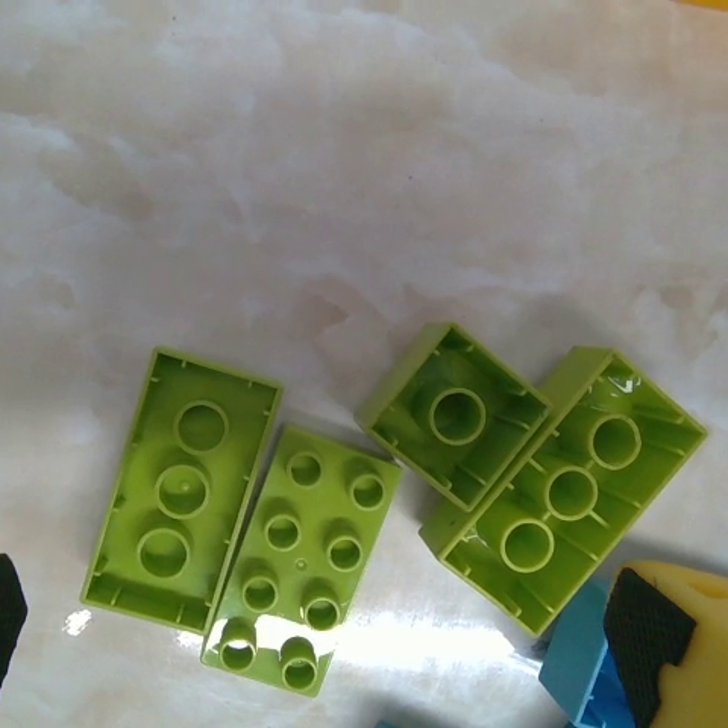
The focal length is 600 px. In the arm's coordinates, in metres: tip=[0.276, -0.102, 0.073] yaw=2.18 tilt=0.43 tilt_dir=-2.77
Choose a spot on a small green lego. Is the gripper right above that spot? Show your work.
Small green lego: pixel (615, 439)
Where the gripper would land: (288, 501)
Error right in the picture ≈ 0.078 m
Error up in the picture ≈ 0.016 m
Picture right, in the arm's axes = (cos(yaw), sin(yaw)) = (cos(2.18), sin(2.18)) = (-0.572, 0.820)
Picture up, in the arm's axes = (-sin(yaw), cos(yaw)) = (-0.820, -0.572)
Move = error right × picture right + error up × picture up = 0.078 × (-0.572, 0.820) + 0.016 × (-0.820, -0.572) = (-0.058, 0.055) m
New position = tip + move = (0.276, -0.102) + (-0.058, 0.055) = (0.218, -0.047) m
Distance to move = √((-0.058)² + 0.055²) = 0.080 m
Lined up (within 0.02 m)? 0.080 ≥ 0.02, so no
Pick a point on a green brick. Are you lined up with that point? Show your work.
Green brick: pixel (203, 417)
Where the gripper would land: (288, 501)
Error right in the picture ≈ -0.020 m
Error up in the picture ≈ 0.020 m
Picture right, in the arm's axes = (cos(yaw), sin(yaw)) = (cos(2.18), sin(2.18)) = (-0.572, 0.820)
Picture up, in the arm's axes = (-sin(yaw), cos(yaw)) = (-0.820, -0.572)
Move = error right × picture right + error up × picture up = -0.020 × (-0.572, 0.820) + 0.020 × (-0.820, -0.572) = (-0.005, -0.028) m
New position = tip + move = (0.276, -0.102) + (-0.005, -0.028) = (0.271, -0.130) m
Distance to move = √((-0.005)² + (-0.028)²) = 0.028 m
Lined up (within 0.02 m)? 0.028 ≥ 0.02, so no
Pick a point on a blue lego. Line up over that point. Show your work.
Blue lego: pixel (578, 674)
Where the gripper would land: (288, 501)
Error right in the picture ≈ 0.071 m
Error up in the picture ≈ -0.041 m
Picture right, in the arm's axes = (cos(yaw), sin(yaw)) = (cos(2.18), sin(2.18)) = (-0.572, 0.820)
Picture up, in the arm's axes = (-sin(yaw), cos(yaw)) = (-0.820, -0.572)
Move = error right × picture right + error up × picture up = 0.071 × (-0.572, 0.820) + (-0.041) × (-0.820, -0.572) = (-0.007, 0.082) m
New position = tip + move = (0.276, -0.102) + (-0.007, 0.082) = (0.269, -0.020) m
Distance to move = √((-0.007)² + 0.082²) = 0.082 m
Lined up before the move (within 0.02 m)? 0.082 ≥ 0.02, so no
